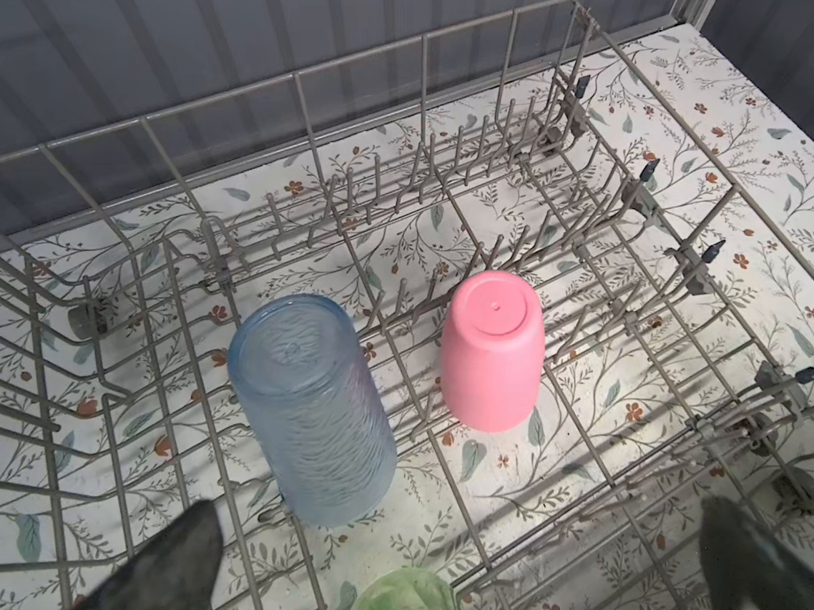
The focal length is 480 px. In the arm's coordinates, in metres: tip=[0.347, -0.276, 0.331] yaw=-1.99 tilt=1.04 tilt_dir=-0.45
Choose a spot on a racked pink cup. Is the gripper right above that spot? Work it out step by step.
Racked pink cup: pixel (494, 327)
Spot straight below the gripper: (432, 573)
Gap right in the image ≈ 0.035 m
Gap up in the image ≈ 0.118 m
Image right, in the arm's axes = (cos(yaw), sin(yaw)) = (cos(-1.99), sin(-1.99)) = (-0.407, -0.913)
Image up, in the arm's axes = (-sin(yaw), cos(yaw)) = (0.913, -0.407)
Move = gap right × image right + gap up × image up = 0.035 × (-0.407, -0.913) + 0.118 × (0.913, -0.407) = (0.093, -0.080) m
Target = tip + move = (0.347, -0.276) + (0.093, -0.080) = (0.440, -0.356) m
Length of the move = √(0.093² + (-0.080)²) = 0.123 m
Lined up (within 0.02 m)? 0.123 ≥ 0.02, so no
